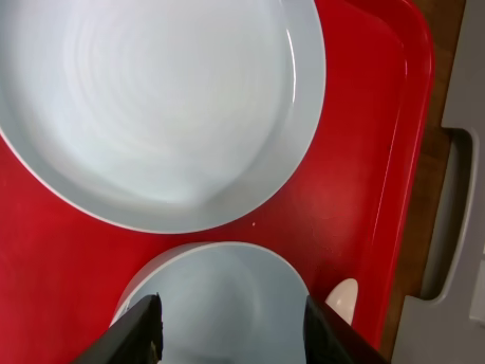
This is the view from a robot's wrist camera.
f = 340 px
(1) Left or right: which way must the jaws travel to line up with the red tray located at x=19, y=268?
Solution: Left
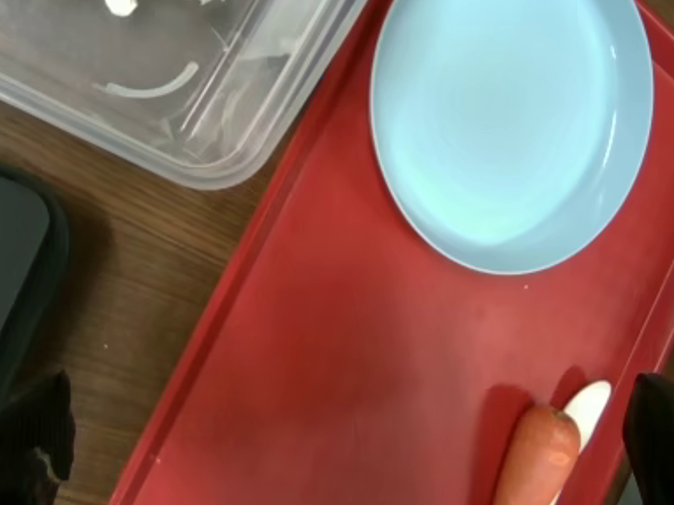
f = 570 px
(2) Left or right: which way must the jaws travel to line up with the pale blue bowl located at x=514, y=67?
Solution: Right
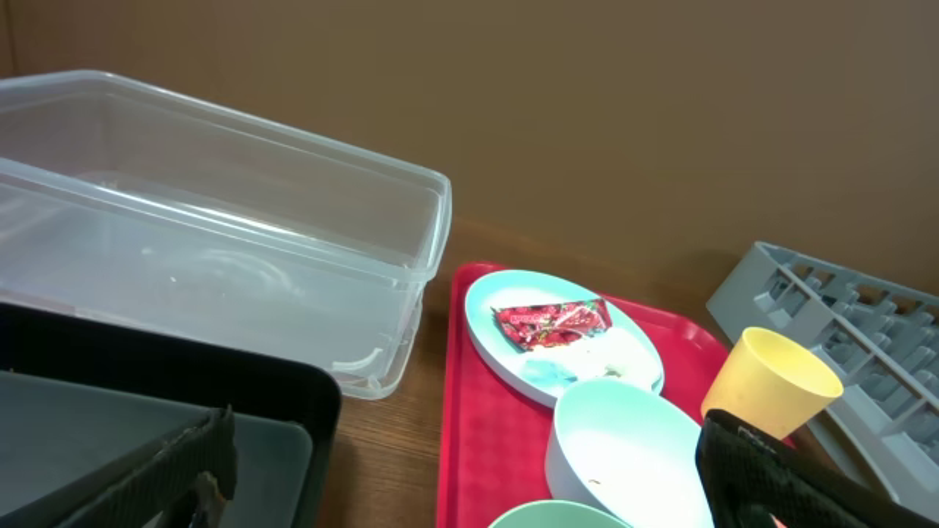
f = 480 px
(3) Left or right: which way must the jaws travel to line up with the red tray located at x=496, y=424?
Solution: Right
